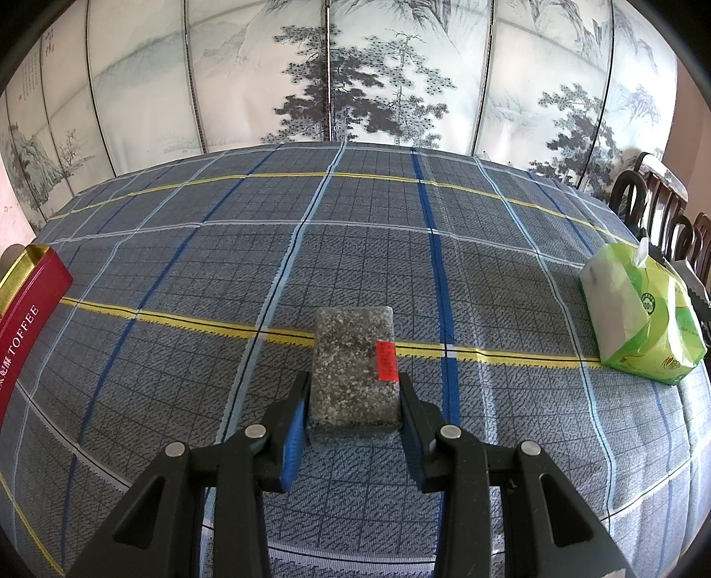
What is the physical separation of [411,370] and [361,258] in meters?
0.089

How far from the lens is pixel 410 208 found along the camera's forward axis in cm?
23.7

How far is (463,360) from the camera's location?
0.447 ft

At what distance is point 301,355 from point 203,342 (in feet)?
0.200

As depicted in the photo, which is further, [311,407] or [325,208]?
[325,208]

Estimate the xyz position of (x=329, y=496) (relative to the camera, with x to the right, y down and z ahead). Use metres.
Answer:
(-0.008, 0.079, 0.094)

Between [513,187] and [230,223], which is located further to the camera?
[513,187]

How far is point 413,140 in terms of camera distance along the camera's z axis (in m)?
0.756

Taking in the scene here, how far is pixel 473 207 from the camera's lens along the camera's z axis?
246mm

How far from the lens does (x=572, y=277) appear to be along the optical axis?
184mm

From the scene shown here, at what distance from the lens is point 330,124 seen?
0.709 meters

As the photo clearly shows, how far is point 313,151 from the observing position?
345 millimetres

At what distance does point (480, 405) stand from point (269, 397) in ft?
0.341

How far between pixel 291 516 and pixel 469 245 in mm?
216

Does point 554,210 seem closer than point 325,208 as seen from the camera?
No

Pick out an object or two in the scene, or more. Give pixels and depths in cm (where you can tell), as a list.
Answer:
- red sticker (387, 361): 10.8 cm
- blue-grey plaid cloth (355, 249): 19.5 cm
- green tissue pack (641, 312)

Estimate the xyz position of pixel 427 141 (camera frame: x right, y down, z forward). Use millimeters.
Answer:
(257, -550, 757)

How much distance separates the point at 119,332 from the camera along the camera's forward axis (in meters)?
0.144
